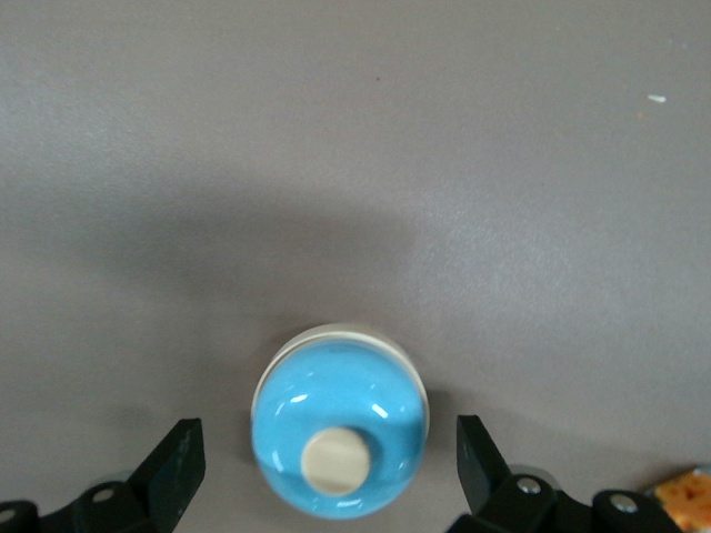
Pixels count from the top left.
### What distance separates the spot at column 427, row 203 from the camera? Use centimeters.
Around 16.0 centimeters.

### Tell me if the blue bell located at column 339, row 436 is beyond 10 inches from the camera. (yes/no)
No.

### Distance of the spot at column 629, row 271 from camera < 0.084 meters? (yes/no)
No.

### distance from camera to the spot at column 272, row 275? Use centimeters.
The camera is 16.1 centimeters from the spot at column 272, row 275.

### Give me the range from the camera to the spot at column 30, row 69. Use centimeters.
About 15.7 centimeters.

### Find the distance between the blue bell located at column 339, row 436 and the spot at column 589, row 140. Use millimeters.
137 millimeters or so.

